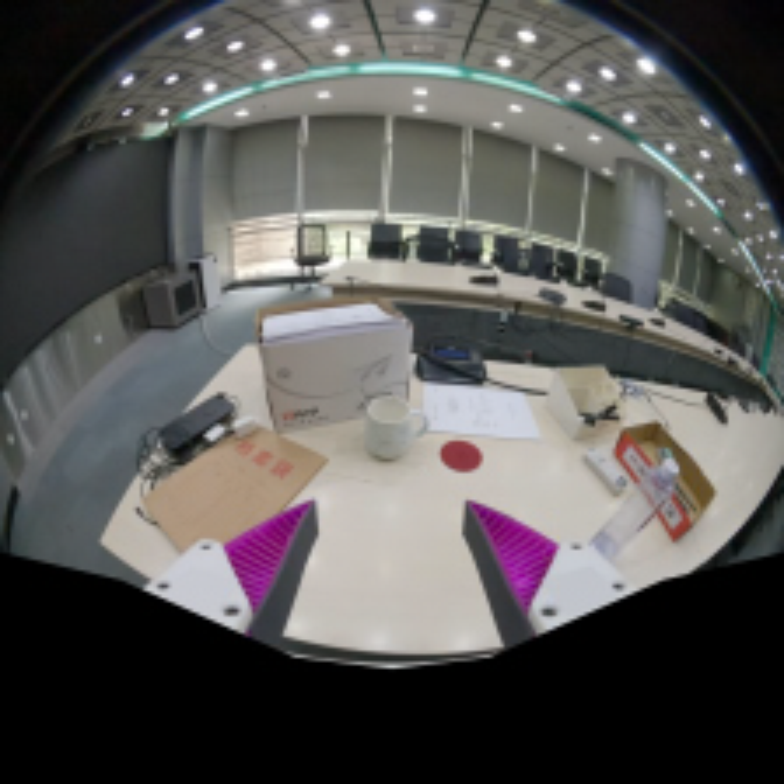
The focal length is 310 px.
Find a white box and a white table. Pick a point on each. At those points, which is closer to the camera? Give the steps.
White box: pixel (334, 355), depth ≈ 59.1 cm
White table: pixel (386, 561), depth ≈ 41.7 cm
Comparison: 41.7 < 59.1
Closer to the camera: white table
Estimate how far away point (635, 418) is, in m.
0.758
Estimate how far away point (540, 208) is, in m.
4.562
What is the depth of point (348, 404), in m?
0.669
